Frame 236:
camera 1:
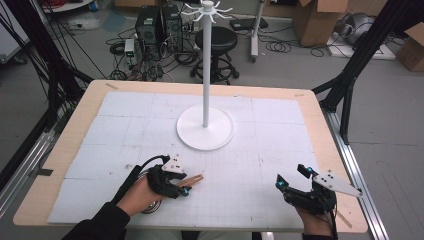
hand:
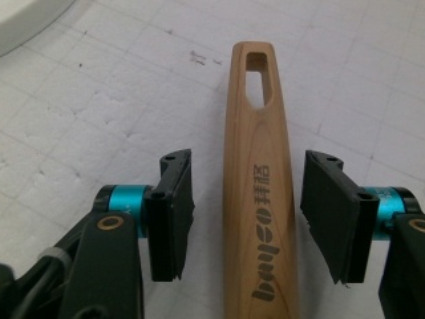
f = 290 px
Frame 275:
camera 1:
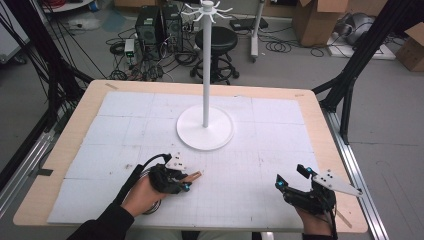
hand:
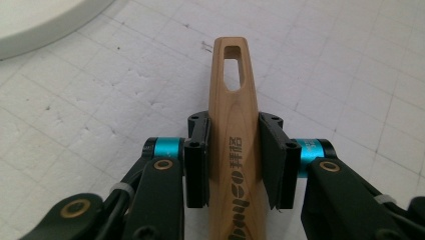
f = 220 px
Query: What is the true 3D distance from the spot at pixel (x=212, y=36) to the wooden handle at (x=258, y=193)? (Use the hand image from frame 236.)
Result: 8.8 centimetres
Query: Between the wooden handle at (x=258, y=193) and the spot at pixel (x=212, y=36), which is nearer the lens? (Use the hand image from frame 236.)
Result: the wooden handle at (x=258, y=193)
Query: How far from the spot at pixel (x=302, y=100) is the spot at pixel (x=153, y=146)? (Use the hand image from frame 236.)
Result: 6.8 centimetres
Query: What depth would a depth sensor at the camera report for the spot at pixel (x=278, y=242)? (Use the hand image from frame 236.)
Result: 8.3 centimetres
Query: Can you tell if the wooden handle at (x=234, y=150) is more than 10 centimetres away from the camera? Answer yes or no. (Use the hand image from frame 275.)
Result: no
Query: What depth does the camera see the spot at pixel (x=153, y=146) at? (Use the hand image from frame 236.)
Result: 11.7 centimetres
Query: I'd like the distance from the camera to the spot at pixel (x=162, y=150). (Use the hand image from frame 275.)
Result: 7.5 centimetres
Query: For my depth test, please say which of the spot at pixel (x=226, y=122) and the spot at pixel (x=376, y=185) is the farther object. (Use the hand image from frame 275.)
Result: the spot at pixel (x=376, y=185)
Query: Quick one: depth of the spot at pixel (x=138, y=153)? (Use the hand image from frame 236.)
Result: 11.6 centimetres
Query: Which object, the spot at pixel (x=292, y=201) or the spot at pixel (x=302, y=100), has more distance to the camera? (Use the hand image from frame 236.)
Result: the spot at pixel (x=302, y=100)
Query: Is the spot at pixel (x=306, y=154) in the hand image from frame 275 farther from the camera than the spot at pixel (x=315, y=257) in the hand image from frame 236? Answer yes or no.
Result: no
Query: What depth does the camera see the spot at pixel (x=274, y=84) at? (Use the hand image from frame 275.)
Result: 12.6 centimetres
